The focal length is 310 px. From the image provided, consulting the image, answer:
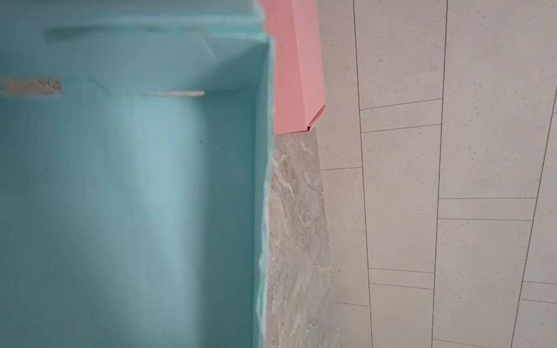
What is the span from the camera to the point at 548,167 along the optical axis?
516 mm

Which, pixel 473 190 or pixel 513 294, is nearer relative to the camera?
pixel 473 190

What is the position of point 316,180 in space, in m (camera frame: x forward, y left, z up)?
(0.558, -0.061, -0.015)

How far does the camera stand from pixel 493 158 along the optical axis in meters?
0.533

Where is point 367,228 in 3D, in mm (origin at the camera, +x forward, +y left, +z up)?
(638, -173, -107)

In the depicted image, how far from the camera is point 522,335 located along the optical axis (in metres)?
0.616

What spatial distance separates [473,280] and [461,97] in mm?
321

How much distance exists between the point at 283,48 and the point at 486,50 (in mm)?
324

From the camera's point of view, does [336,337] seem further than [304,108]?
Yes

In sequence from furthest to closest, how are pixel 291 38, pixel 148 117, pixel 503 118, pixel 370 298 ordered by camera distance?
1. pixel 370 298
2. pixel 503 118
3. pixel 291 38
4. pixel 148 117

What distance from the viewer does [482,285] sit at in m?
0.607

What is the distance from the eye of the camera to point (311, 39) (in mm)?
385

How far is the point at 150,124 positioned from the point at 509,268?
680 millimetres

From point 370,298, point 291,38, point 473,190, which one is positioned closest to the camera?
point 291,38

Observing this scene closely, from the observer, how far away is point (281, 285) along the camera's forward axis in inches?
15.17

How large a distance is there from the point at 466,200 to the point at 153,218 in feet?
1.925

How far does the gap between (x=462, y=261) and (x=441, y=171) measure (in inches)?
6.89

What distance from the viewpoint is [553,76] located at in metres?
0.480

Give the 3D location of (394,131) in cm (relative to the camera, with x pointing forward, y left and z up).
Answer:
(56.2, -19.1, 6.2)

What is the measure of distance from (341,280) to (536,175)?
38.0cm

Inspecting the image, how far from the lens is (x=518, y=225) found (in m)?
0.555

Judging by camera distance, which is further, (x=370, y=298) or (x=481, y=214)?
(x=370, y=298)

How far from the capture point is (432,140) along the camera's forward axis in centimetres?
55.0
